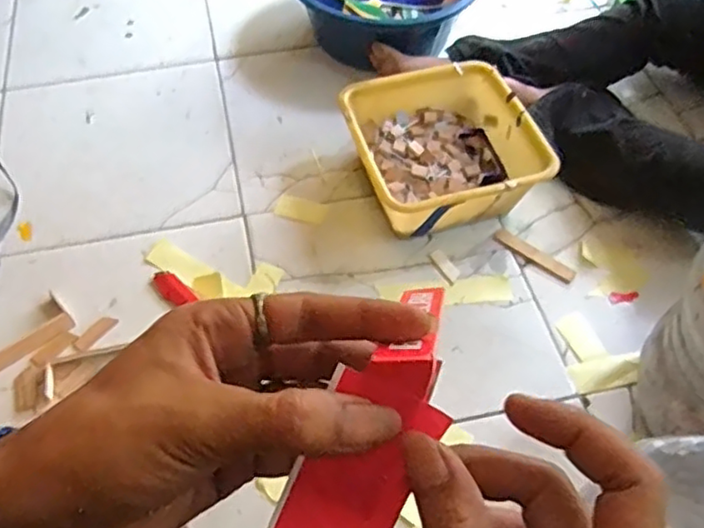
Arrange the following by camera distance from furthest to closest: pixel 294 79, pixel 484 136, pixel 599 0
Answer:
pixel 599 0 > pixel 294 79 > pixel 484 136

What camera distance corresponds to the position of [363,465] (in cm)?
23.1

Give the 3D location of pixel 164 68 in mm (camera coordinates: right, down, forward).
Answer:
(-353, -368, 1219)

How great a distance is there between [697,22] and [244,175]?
0.771 meters

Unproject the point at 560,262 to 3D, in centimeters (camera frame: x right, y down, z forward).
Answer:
(31.2, -0.2, 98.1)

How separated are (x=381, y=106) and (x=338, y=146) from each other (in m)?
0.106

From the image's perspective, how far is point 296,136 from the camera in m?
1.112

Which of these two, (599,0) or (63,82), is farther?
(599,0)

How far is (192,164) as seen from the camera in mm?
1075

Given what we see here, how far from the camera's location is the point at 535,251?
99.4 cm

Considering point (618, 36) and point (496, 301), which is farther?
point (618, 36)

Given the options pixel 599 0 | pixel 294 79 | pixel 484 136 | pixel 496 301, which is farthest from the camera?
pixel 599 0

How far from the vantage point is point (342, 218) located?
3.393ft

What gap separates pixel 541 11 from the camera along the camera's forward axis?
1311 millimetres

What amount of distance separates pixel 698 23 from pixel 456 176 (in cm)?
47.0

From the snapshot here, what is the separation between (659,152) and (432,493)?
901 mm

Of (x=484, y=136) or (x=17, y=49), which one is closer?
(x=484, y=136)

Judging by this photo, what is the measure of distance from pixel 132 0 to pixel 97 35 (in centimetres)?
11.0

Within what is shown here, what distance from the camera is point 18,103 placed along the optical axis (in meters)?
1.179

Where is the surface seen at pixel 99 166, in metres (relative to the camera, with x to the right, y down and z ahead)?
(-0.424, -0.163, 1.084)

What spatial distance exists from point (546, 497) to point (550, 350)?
710mm

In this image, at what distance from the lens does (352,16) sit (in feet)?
3.725

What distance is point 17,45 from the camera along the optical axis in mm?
1257
